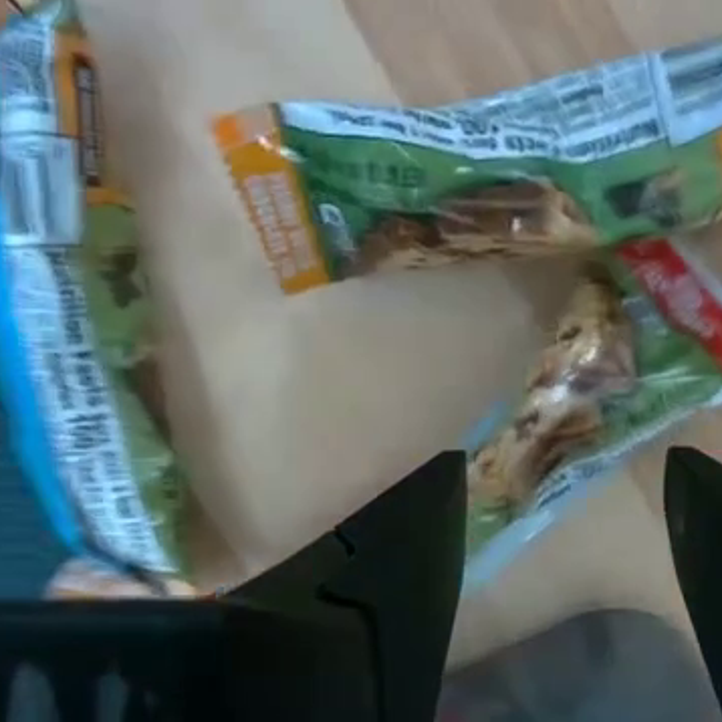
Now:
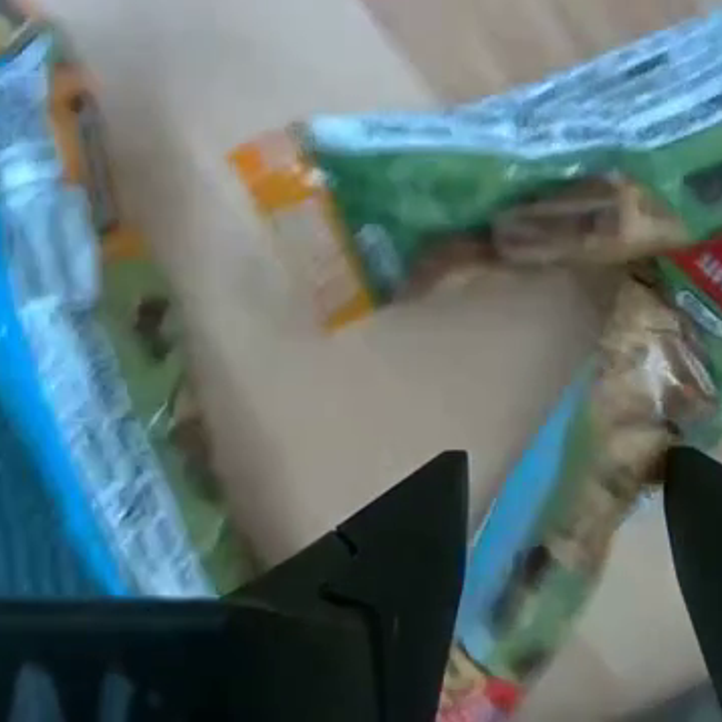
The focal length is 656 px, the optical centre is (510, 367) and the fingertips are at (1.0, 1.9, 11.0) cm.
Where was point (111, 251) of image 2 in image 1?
[93, 200]
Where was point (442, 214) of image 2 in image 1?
[393, 199]
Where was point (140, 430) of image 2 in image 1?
[98, 368]
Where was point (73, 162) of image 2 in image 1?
[67, 116]
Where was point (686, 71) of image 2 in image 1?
[616, 101]
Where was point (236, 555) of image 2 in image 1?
[175, 493]
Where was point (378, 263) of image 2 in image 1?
[334, 236]
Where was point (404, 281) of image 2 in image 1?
[356, 255]
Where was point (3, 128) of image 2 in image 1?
[5, 79]
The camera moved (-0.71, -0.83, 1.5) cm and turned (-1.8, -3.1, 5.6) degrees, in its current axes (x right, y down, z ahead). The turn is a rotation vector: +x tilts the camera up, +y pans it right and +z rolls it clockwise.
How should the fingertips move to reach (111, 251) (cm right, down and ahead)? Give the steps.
In image 1: (93, 200)
Lens distortion: small
Without the rotation = (93, 200) rotated by (1.8, 3.1, -5.6) degrees = (124, 223)
Parallax in y = 223 - 251 = -28 px
Pixels from centre = 223 - 367 = -144 px
Depth = (focal length * move down - pixels from centre * move ahead) / parallax = (656 * (-0.83) - (-144) * 1.5) / (-28) = (-544.48 - (-216)) / (-28) = -328.48 / (-28) = 11.7 cm
Right of the camera = (x - centre x) * depth / focal length = (111 - 510) * 11.7 / 656 = -7.1 cm
Down from the camera = (y - centre y) * depth / focal length = (251 - 367) * 11.7 / 656 = -2.1 cm
Offset = (right, down, depth) - fingertips = (-7.1, -2.1, 11.7) - (1.0, 1.9, 11.0) = (-8.1, -4.0, 0.7) cm
Would the fingertips close on that exact spot? no
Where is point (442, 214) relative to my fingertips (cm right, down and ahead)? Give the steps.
In image 1: (393, 199)
Lens distortion: small
Without the rotation = (393, 199) rotated by (1.8, 3.1, -5.6) degrees = (412, 189)
Parallax in x = 412 - 442 = -30 px
Pixels from centre = 412 - 510 = -98 px
Depth = (focal length * move right - pixels from centre * move ahead) / parallax = (656 * (-0.71) - (-98) * 1.5) / (-30) = (-465.76 - (-147)) / (-30) = -318.76 / (-30) = 10.6 cm
Right of the camera = (x - centre x) * depth / focal length = (442 - 510) * 10.6 / 656 = -1.1 cm
Down from the camera = (y - centre y) * depth / focal length = (214 - 367) * 10.6 / 656 = -2.5 cm
Offset = (right, down, depth) - fingertips = (-1.1, -2.5, 10.6) - (1.0, 1.9, 11.0) = (-2.1, -4.4, -0.4) cm
Would the fingertips close on that exact spot? no
